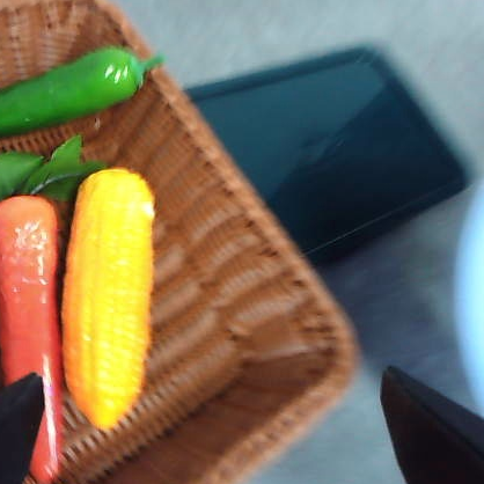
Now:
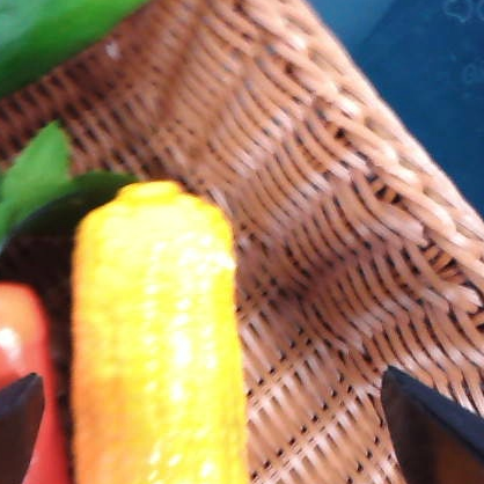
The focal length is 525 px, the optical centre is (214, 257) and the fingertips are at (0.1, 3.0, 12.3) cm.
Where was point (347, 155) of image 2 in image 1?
[208, 175]
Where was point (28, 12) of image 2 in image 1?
[74, 89]
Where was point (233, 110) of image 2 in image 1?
[157, 156]
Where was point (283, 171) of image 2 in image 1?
[178, 185]
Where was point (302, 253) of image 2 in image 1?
[184, 227]
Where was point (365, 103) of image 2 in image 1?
[217, 153]
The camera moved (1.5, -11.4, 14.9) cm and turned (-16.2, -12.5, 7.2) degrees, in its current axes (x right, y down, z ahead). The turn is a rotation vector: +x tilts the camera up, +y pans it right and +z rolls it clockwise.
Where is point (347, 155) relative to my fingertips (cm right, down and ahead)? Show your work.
Match in image 1: (208, 175)
Lens distortion: small
With the camera's turn undone = (208, 175) rotated by (16.2, 12.5, -7.2) degrees = (308, 1)
Disparity in y = 1 − 155 = -154 px
Pixels from centre = 1 − 257 = -256 px
Depth = (focal length × move down − pixels from centre × move ahead) / disparity = (525 × (-11.4) − (-256) × 14.9) / (-154) = (-5985 − (-3814.4)) / (-154) = -2170.6 / (-154) = 14.1 cm
Right of the camera = (x − centre x) × depth / focal length = (347 − 214) × 14.1 / 525 = 3.6 cm
Down from the camera = (y − centre y) × depth / focal length = (155 − 257) × 14.1 / 525 = -2.7 cm
From the fingertips = (right, down, depth) − fingertips = (3.6, -2.7, 14.1) − (0.1, 3.0, 12.3) = (3.5, -5.7, 1.8) cm
If I closed now, would that point be between the fingertips? no
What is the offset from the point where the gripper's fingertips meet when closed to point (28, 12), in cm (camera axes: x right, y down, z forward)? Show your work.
Match in image 1: (74, 89)
Lens distortion: small
With the camera's turn undone = (74, 89) rotated by (16.2, 12.5, -7.2) degrees = (150, -70)
Disparity in x = 150 − 28 = 122 px
Pixels from centre = 150 − 214 = -64 px
Depth = (focal length × move right − pixels from centre × move ahead) / disparity = (525 × 1.5 − (-64) × 14.9) / 122 = (787.5 − (-953.6)) / 122 = 1741.1 / 122 = 14.3 cm
Right of the camera = (x − centre x) × depth / focal length = (28 − 214) × 14.3 / 525 = -5.1 cm
Down from the camera = (y − centre y) × depth / focal length = (12 − 257) × 14.3 / 525 = -6.7 cm
From the fingertips = (right, down, depth) − fingertips = (-5.1, -6.7, 14.3) − (0.1, 3.0, 12.3) = (-5.2, -9.7, 2.0) cm
If I closed now, would that point be between the fingertips? no
